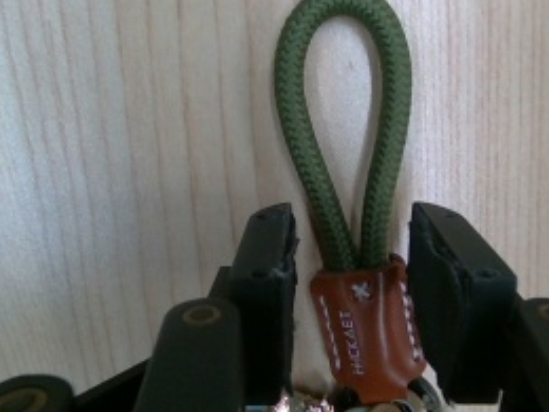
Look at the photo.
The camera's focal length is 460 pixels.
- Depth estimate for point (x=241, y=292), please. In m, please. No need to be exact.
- about 0.07 metres
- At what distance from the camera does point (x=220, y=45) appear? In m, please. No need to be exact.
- about 0.11 metres
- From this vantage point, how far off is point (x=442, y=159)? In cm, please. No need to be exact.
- about 11 centimetres
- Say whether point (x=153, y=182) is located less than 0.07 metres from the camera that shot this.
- no
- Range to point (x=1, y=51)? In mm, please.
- about 110 millimetres
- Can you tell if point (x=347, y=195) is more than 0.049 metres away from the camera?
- yes
